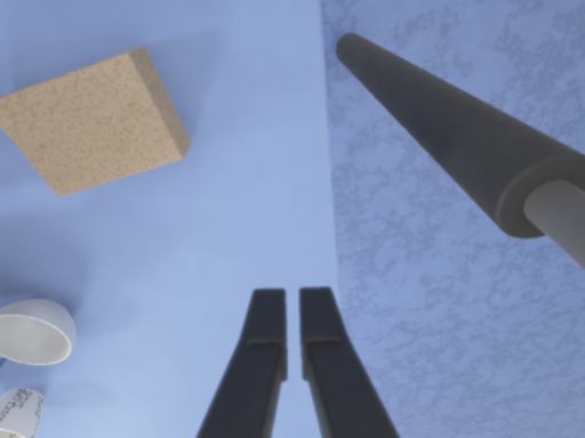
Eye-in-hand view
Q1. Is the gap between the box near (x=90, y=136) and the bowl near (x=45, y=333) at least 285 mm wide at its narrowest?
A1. no

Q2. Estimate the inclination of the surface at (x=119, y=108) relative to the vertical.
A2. 90°

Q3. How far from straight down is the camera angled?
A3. 34°

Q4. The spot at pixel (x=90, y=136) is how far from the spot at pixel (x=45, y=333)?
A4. 279 mm

